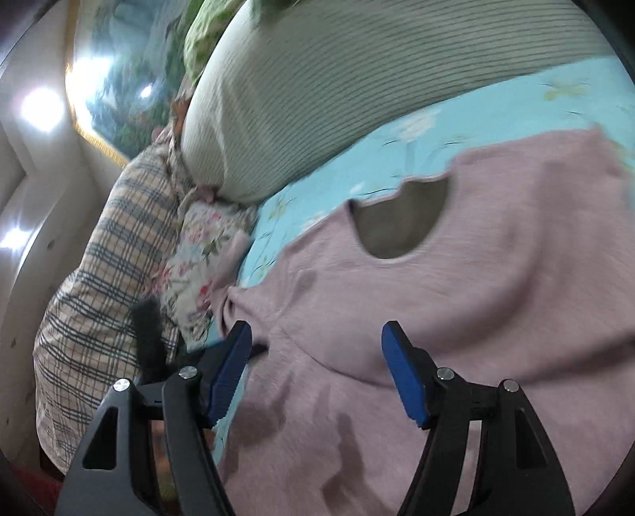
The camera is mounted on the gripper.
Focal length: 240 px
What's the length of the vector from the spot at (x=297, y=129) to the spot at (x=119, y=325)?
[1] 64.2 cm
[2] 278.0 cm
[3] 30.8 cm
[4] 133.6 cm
[1] 64.2 cm
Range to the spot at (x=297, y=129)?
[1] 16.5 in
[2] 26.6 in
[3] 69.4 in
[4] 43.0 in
[1] 16.5 in
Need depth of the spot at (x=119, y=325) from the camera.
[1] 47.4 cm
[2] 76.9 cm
[1] 47.4 cm
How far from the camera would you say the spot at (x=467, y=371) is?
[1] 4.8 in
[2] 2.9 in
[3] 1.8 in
[1] 4.8 in
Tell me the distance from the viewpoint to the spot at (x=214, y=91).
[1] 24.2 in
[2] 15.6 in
[2] 15.6 in
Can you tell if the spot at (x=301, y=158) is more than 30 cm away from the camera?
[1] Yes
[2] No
[1] Yes
